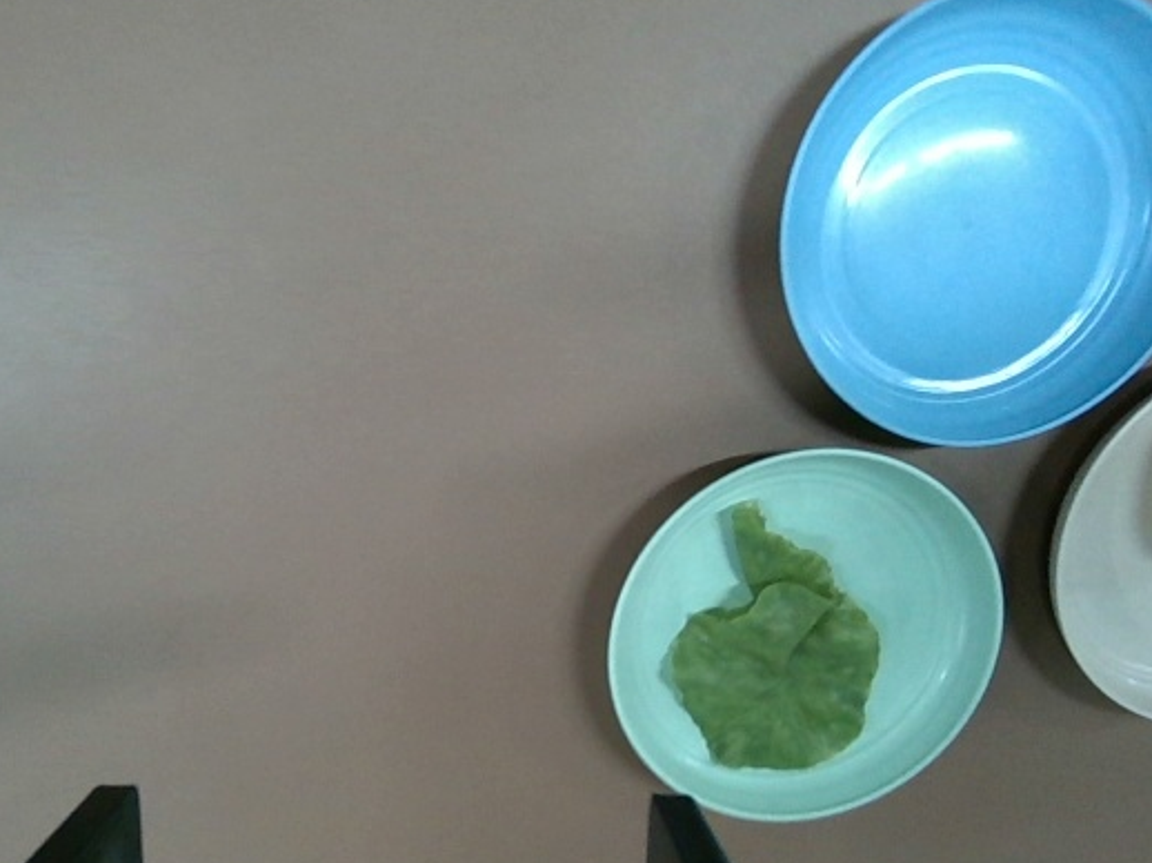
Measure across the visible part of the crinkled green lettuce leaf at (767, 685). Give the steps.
Physical size ≈ 12.2 cm
Endpoints: (732, 766), (824, 558)
Apparent size = √((824 - 732)² + (766 - 558)²) = 227 px
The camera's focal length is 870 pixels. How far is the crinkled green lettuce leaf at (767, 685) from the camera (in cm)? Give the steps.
Depth = focal length · physical size / apparent size = 870 · 12.2 / 227 = 46.8 cm
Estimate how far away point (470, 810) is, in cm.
47.8
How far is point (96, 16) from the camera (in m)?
0.37
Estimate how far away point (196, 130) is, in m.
0.39
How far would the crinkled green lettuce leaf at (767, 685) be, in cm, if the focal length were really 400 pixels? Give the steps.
Depth = focal length · physical size / apparent size = 400 · 12.2 / 227 = 21.5 cm
